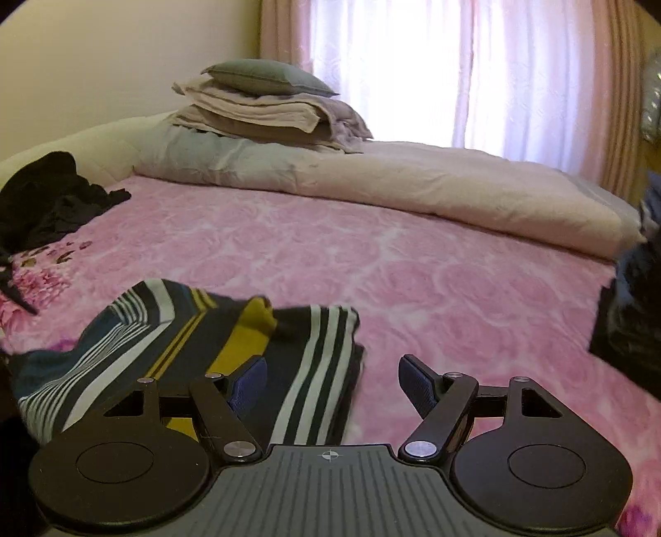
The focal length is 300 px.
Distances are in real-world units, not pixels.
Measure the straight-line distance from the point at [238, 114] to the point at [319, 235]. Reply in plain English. Best guess: 622 mm.
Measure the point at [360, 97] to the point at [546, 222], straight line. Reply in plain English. It's about 1394 mm.
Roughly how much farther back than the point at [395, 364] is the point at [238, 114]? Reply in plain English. Approximately 562 mm.
